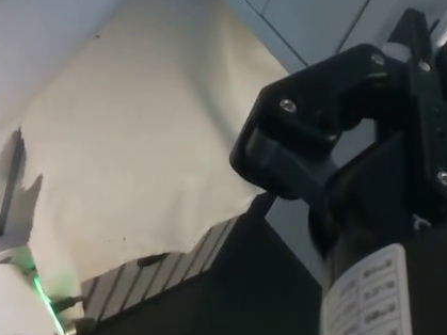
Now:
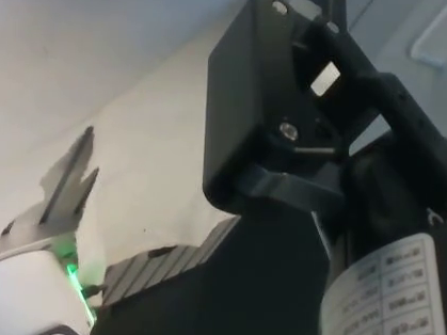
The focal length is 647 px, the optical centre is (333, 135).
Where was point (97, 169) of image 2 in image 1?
[41, 177]
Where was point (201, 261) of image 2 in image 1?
[203, 268]
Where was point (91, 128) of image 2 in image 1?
[18, 133]
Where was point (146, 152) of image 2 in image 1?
[98, 156]
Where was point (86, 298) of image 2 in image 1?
[60, 310]
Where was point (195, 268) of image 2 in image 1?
[198, 275]
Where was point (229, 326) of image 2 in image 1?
[235, 333]
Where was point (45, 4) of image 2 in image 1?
out of view
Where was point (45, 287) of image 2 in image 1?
[4, 301]
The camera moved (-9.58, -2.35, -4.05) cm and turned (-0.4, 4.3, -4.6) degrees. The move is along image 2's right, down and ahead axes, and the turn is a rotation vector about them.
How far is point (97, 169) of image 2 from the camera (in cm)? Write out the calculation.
Same point in image 1: (41, 177)
Lens distortion: small
Without the rotation = (41, 177) rotated by (0.4, -4.3, 4.6) degrees = (-22, 148)
Parallax in x = -22 - 97 = -119 px
Pixels from centre = -22 - 333 = -355 px
Depth = (focal length * move right - pixels from centre * move ahead) / parallax = (647 * (-9.58) - (-355) * (-4.05)) / (-119) = (-6198.26 - 1437.75) / (-119) = -7636.01 / (-119) = 64.2 cm
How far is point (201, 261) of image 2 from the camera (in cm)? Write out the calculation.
Same point in image 1: (203, 268)
Lens distortion: small
Without the rotation = (203, 268) rotated by (0.4, -4.3, 4.6) degrees = (142, 253)
Parallax in x = 142 - 201 = -59 px
Pixels from centre = 142 - 333 = -191 px
Depth = (focal length * move right - pixels from centre * move ahead) / parallax = (647 * (-9.58) - (-191) * (-4.05)) / (-59) = (-6198.26 - 773.55) / (-59) = -6971.81 / (-59) = 118.2 cm
